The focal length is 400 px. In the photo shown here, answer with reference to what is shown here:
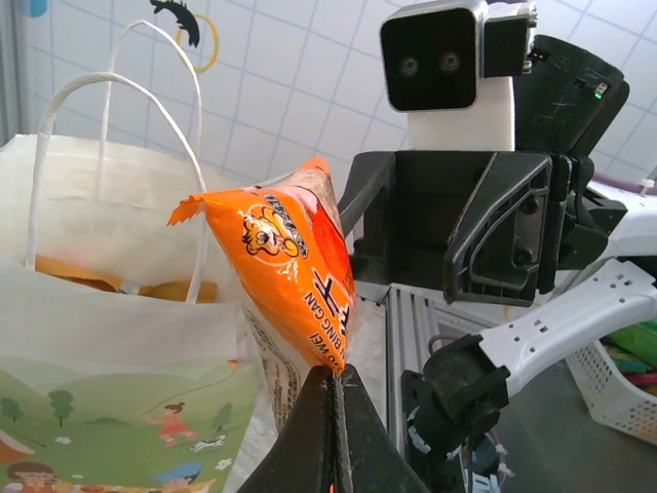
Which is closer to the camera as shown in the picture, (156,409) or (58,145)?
(156,409)

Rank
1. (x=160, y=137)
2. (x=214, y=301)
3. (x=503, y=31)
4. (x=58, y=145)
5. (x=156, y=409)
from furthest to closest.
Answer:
(x=160, y=137), (x=214, y=301), (x=58, y=145), (x=156, y=409), (x=503, y=31)

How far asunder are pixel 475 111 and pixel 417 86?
2.9cm

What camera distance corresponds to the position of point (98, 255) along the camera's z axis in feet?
1.193

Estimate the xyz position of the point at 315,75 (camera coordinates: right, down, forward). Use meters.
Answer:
(-0.018, -0.266, 0.617)

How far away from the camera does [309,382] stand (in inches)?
3.27

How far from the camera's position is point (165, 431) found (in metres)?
0.263

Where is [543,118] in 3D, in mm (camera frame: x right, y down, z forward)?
(128, -77, 235)

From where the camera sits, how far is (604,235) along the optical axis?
0.899ft

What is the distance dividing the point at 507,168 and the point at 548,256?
0.054 metres

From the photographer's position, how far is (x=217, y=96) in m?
0.645

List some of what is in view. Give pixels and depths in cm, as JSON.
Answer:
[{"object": "tall cream-white paper bag", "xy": [102, 257], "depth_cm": 36.6}, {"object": "shiny orange-and-white crinkly snack packet", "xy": [294, 272], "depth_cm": 8.0}]

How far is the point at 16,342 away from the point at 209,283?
0.183m

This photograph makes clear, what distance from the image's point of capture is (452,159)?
184 mm

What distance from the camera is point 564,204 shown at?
0.180 meters

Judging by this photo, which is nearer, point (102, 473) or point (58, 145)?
point (102, 473)

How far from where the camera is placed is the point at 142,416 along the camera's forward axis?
0.249 metres

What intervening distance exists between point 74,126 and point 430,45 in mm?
724
